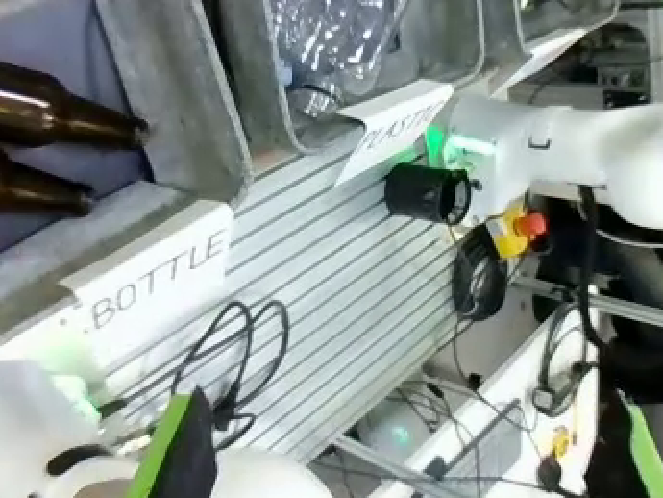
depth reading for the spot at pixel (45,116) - 44.2 centimeters
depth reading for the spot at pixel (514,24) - 74.2 centimeters
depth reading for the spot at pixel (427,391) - 117.7 centimeters
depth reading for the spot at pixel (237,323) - 85.0 centimeters
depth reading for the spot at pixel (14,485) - 52.6 centimeters
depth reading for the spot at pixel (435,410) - 117.6 centimeters
